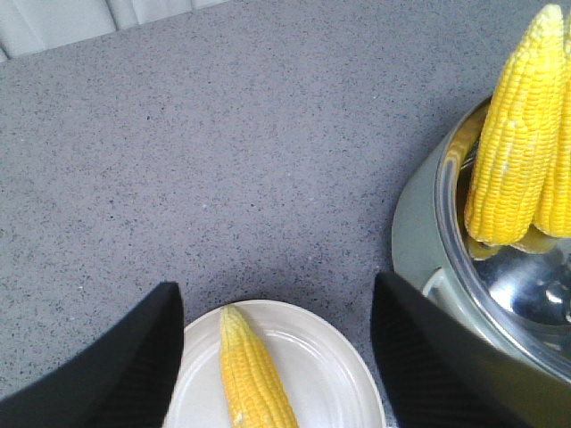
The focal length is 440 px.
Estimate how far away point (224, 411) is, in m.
0.358
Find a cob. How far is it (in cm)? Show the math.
Pixel: (259, 405)
Edge pixels: (222, 380), (272, 363)
Apparent size = √((272 - 222)² + (380 - 363)²) = 53 px
Real size ≈ 4.1 cm
Distance from the camera = focal length · real size / apparent size = 440 · 4.1 / 53 = 34.0 cm
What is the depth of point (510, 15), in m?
0.547
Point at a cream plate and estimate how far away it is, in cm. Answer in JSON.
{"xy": [327, 381], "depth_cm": 37.3}
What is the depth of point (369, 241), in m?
0.432
